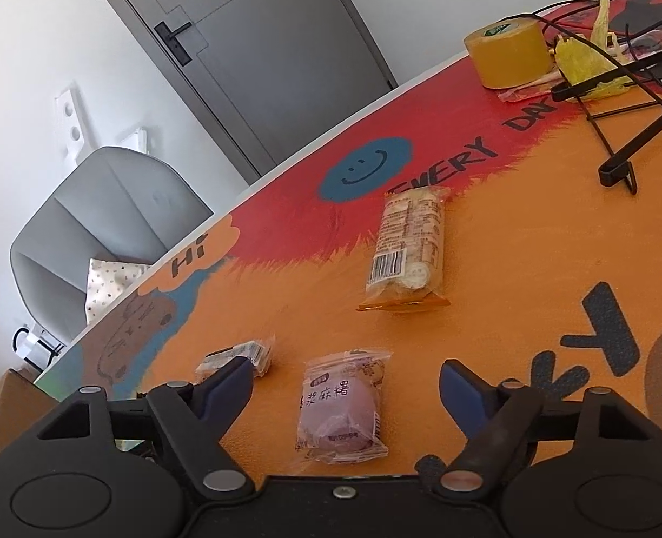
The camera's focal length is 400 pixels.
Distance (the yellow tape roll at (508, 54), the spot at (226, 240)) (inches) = 13
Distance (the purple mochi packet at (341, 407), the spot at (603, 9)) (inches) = 14
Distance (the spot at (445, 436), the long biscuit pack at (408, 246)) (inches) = 4
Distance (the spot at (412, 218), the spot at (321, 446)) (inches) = 5
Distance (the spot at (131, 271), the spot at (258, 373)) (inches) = 29
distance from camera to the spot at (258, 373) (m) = 0.23
